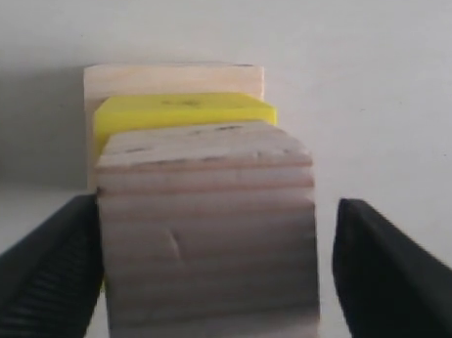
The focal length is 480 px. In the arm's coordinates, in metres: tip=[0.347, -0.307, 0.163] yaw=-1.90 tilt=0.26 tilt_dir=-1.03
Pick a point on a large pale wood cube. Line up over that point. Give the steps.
Large pale wood cube: pixel (207, 208)
Where the gripper would land: (226, 232)
Error right in the image ≈ -0.006 m
Error up in the image ≈ 0.009 m
Image right, in the arm's axes = (cos(yaw), sin(yaw)) = (cos(-1.90), sin(-1.90)) = (-0.323, -0.946)
Image up, in the arm's axes = (-sin(yaw), cos(yaw)) = (0.946, -0.323)
Move = error right · image right + error up · image up = -0.006 · (-0.323, -0.946) + 0.009 · (0.946, -0.323) = (0.010, 0.003) m
New position = tip + move = (0.347, -0.307) + (0.010, 0.003) = (0.357, -0.304) m
Length of the move = √(0.010² + 0.003²) = 0.010 m
Lined up already (within 0.02 m)? 0.010 < 0.02, so yes
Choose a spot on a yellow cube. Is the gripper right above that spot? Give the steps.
Yellow cube: pixel (120, 113)
Where the gripper would land: (226, 232)
Error right in the image ≈ -0.027 m
Error up in the image ≈ 0.023 m
Image right, in the arm's axes = (cos(yaw), sin(yaw)) = (cos(-1.90), sin(-1.90)) = (-0.323, -0.946)
Image up, in the arm's axes = (-sin(yaw), cos(yaw)) = (0.946, -0.323)
Move = error right · image right + error up · image up = -0.027 · (-0.323, -0.946) + 0.023 · (0.946, -0.323) = (0.030, 0.018) m
New position = tip + move = (0.347, -0.307) + (0.030, 0.018) = (0.377, -0.289) m
Length of the move = √(0.030² + 0.018²) = 0.035 m
Lined up (within 0.02 m)? 0.035 ≥ 0.02, so no
